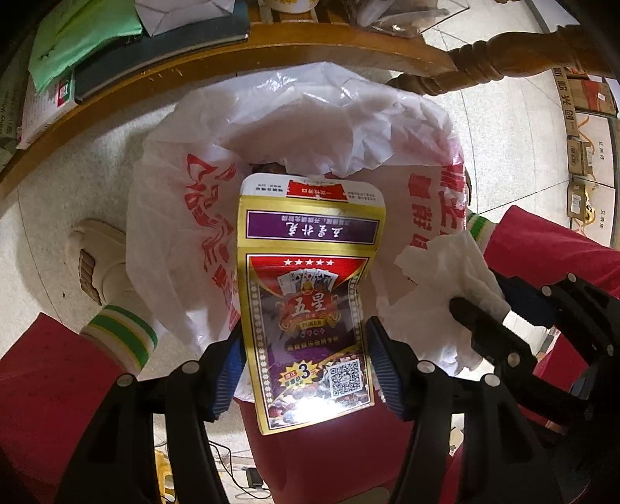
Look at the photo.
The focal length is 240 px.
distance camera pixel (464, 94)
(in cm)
37.1 cm

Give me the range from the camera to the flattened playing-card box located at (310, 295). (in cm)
10.5 cm

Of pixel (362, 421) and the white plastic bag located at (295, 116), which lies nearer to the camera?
the white plastic bag located at (295, 116)

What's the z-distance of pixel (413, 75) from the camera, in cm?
23.9 cm

